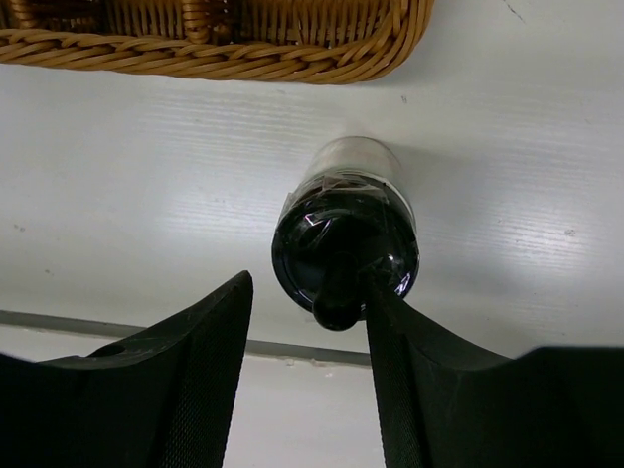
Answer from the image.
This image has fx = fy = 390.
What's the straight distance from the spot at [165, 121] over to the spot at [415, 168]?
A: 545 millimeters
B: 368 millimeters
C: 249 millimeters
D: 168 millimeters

D

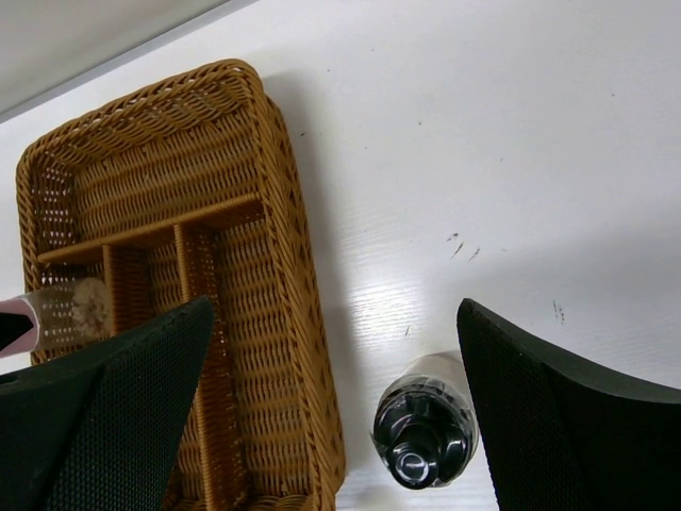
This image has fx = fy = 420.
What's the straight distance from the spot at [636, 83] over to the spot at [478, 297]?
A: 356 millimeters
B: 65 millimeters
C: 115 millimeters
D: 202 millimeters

D

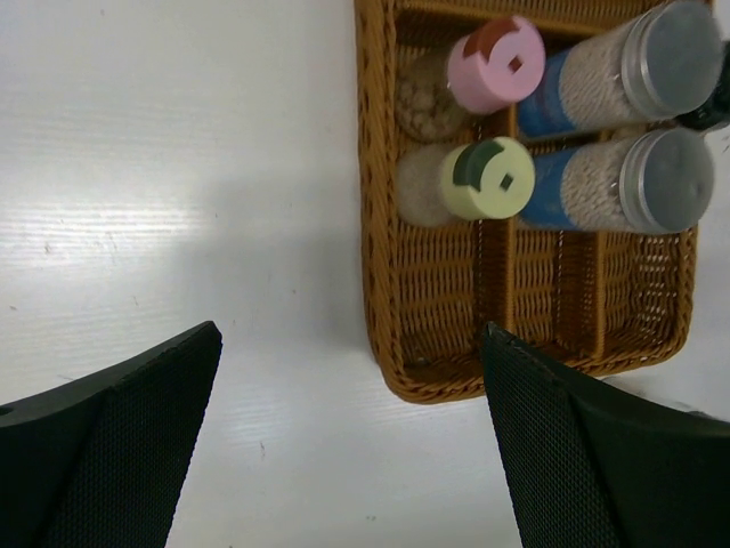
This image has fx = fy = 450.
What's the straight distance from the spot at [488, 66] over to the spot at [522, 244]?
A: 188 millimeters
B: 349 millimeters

A

